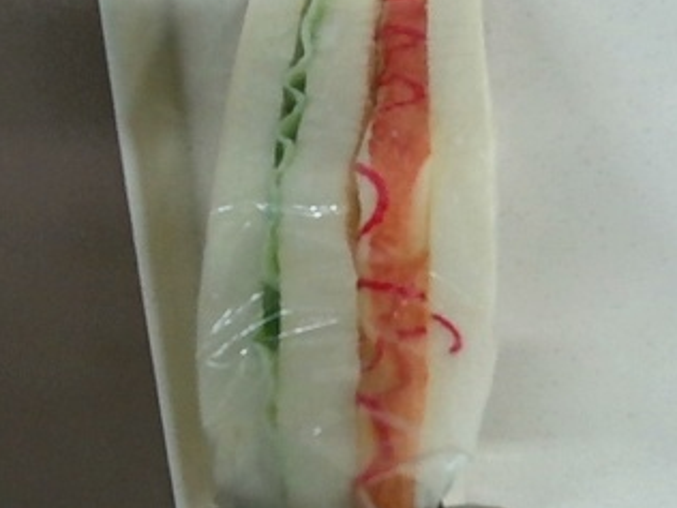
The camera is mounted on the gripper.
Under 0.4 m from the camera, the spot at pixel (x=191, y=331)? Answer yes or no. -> Yes
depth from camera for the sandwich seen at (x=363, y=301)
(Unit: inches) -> 5.2
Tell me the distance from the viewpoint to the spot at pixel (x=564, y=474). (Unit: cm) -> 21.9
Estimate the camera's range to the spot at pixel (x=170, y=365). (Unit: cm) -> 21.9
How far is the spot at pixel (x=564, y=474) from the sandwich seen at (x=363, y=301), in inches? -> 4.6
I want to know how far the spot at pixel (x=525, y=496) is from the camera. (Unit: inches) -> 8.7
